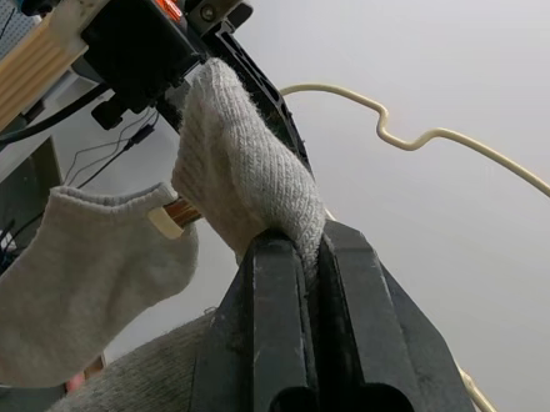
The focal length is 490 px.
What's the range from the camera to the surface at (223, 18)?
6.1 in
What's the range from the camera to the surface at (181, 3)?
6.2 in
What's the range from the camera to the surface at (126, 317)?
10.8 in
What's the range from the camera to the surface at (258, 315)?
2.7 in
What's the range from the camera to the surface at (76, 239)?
9.8 in
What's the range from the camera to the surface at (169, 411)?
3.3 in
